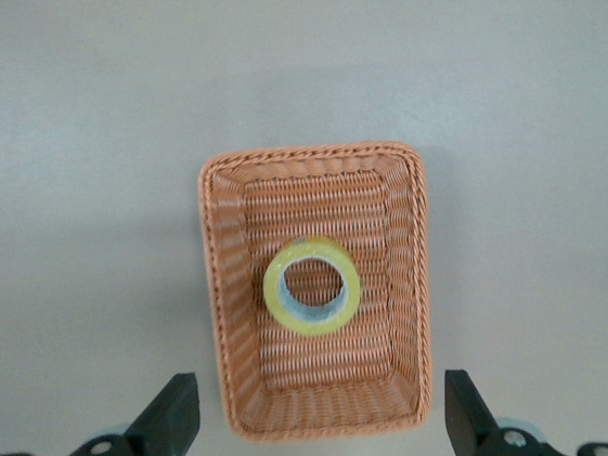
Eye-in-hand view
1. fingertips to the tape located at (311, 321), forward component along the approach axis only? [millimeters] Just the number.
320
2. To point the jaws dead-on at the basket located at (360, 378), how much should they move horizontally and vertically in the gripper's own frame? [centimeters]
right by 2.9 / down by 18.3
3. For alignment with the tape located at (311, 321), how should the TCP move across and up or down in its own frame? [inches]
left by 1.2 / down by 3.5
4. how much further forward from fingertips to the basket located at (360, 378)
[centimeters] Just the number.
36.4
